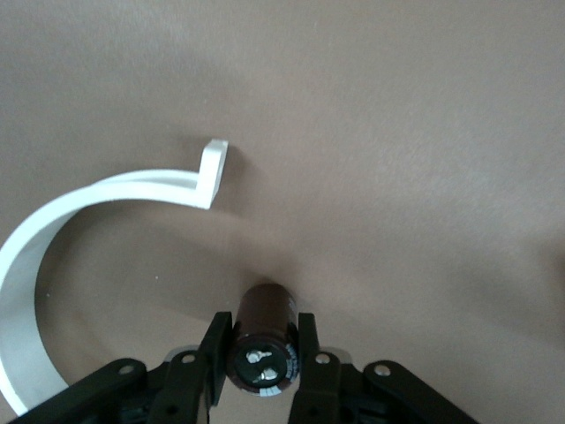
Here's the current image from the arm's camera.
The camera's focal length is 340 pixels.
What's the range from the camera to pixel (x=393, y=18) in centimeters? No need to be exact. 14 cm
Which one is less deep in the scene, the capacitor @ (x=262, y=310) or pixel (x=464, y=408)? The capacitor @ (x=262, y=310)
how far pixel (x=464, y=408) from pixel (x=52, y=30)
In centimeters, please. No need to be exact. 28 cm
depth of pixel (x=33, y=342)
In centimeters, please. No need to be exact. 17 cm
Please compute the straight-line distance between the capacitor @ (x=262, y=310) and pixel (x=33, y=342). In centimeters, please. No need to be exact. 12 cm
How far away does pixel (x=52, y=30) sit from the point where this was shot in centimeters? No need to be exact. 14 cm
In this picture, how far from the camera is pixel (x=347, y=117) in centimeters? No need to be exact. 15 cm
